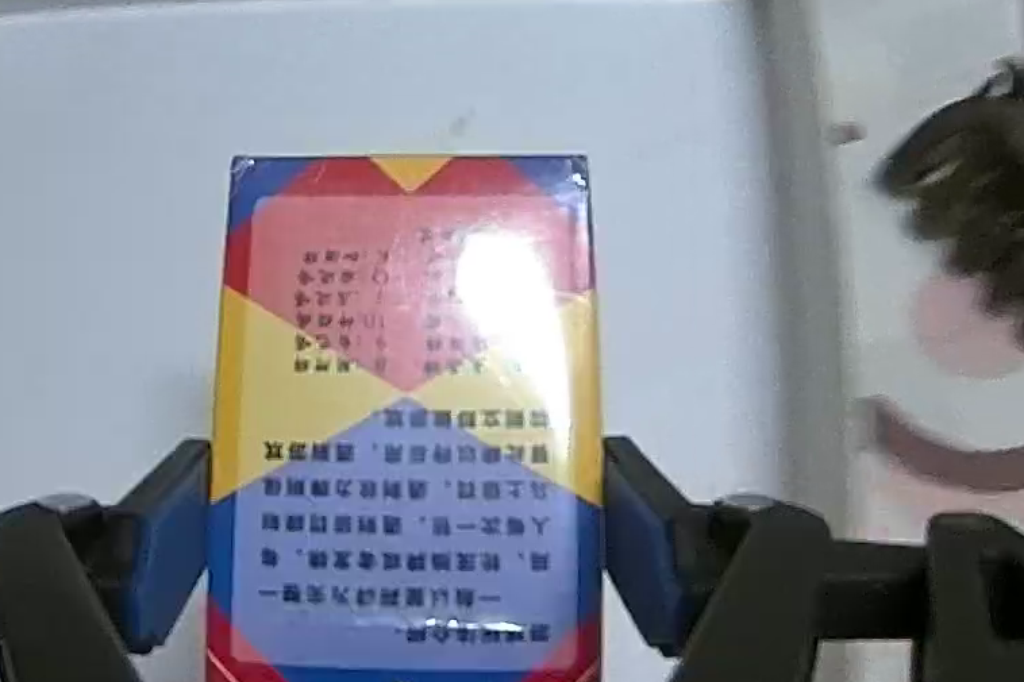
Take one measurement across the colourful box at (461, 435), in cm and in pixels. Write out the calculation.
True size ~ 5.3 cm
Endpoints: (212, 435), (599, 435)
Size in pixels = 599 - 212 = 387 px
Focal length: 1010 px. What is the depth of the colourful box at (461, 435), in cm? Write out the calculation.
Depth = focal length * true size / size in pixels = 1010 * 5.3 / 387 = 13.8 cm
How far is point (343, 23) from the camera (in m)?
0.336
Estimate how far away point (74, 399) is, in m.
0.278
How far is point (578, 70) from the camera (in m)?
0.305
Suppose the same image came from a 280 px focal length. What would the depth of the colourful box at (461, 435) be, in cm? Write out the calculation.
Depth = focal length * true size / size in pixels = 280 * 5.3 / 387 = 3.8 cm
